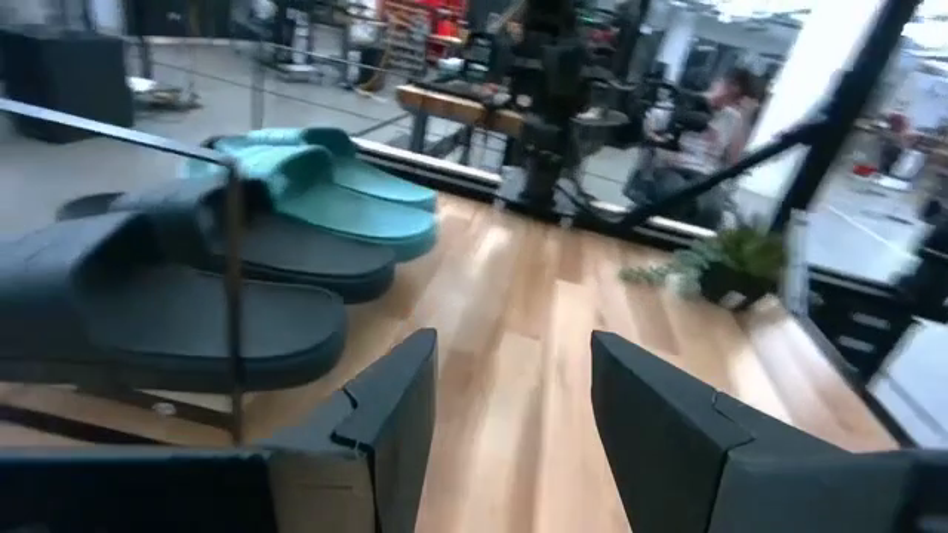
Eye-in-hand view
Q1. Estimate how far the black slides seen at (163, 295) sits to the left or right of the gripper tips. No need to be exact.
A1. left: 8 in

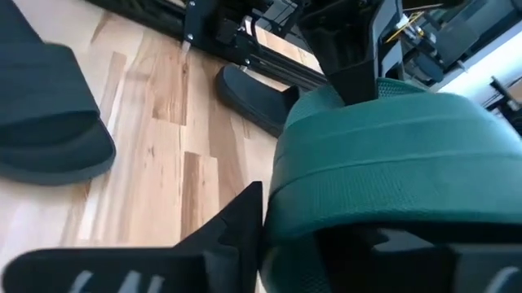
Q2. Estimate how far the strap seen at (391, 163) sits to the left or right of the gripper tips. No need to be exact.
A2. right: 1 in

